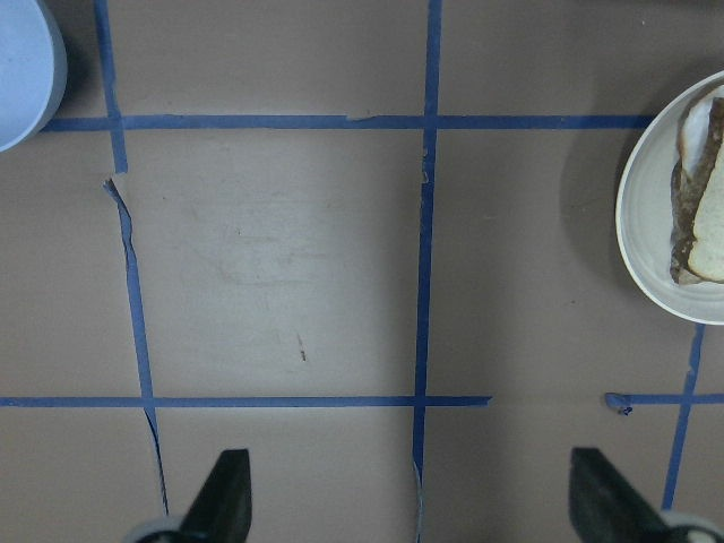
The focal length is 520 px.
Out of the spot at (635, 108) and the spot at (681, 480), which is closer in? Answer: the spot at (635, 108)
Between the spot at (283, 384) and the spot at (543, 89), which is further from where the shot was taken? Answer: the spot at (283, 384)
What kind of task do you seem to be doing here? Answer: Possibly handling or assembling a sandwich
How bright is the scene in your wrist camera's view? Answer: Fairly dim
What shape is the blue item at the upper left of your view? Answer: Round, partly out of view
